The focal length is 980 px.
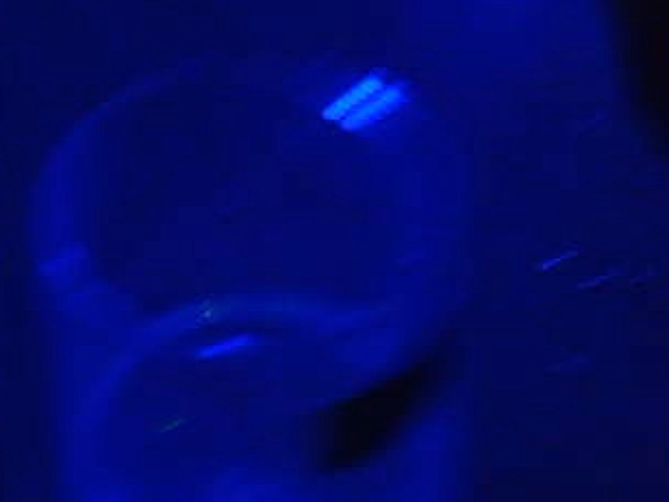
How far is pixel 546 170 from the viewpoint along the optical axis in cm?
45.9

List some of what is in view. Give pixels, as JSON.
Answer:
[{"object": "glass", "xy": [257, 385]}]

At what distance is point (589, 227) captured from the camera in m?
0.436

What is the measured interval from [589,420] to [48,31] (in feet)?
1.134

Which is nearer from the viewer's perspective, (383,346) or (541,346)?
(383,346)

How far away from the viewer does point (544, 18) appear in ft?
1.746

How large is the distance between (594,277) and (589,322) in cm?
2.4

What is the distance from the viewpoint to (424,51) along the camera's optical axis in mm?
515

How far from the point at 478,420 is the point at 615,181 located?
143 mm

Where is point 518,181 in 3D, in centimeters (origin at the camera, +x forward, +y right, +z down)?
(45.4, 8.2, -3.1)

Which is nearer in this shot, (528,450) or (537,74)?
(528,450)

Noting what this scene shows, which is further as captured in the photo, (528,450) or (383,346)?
(528,450)

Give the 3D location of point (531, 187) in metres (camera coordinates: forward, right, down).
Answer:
(0.451, 0.087, -0.028)

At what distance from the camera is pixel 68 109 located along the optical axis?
0.487 m

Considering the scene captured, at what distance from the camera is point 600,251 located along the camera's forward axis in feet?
1.401

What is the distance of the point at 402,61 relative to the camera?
0.510 meters

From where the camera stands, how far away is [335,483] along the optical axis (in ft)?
0.484

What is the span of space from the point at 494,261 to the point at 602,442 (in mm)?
90
